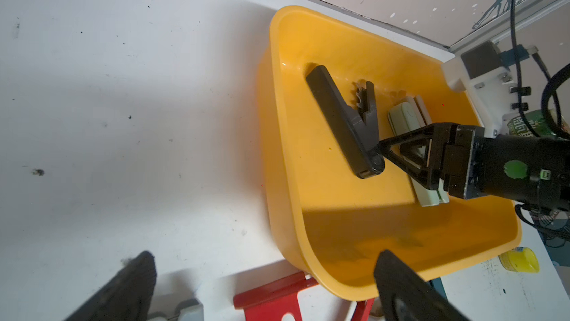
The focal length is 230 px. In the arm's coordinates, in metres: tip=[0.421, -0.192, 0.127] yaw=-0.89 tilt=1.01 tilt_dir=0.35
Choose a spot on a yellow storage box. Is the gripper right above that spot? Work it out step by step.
Yellow storage box: at (341, 217)
Spot straight below the gripper: (202, 256)
Offset right in the image ≈ 0.148 m
Offset up in the image ≈ 0.035 m
Image right, in the arm's axes = (cos(yaw), sin(yaw)) = (cos(-0.89), sin(-0.89)) = (0.629, -0.777)
Image up, in the arm's axes = (-sin(yaw), cos(yaw)) = (0.777, 0.629)
Move = offset right · image right + offset up · image up = 0.148 · (0.629, -0.777) + 0.035 · (0.777, 0.629) = (0.120, -0.093) m
Goal = tip + move = (0.421, -0.192) + (0.120, -0.093) = (0.541, -0.285) m
Distance to move = √(0.120² + (-0.093)²) = 0.152 m
Lined up (within 0.02 m)? 0.152 ≥ 0.02, so no
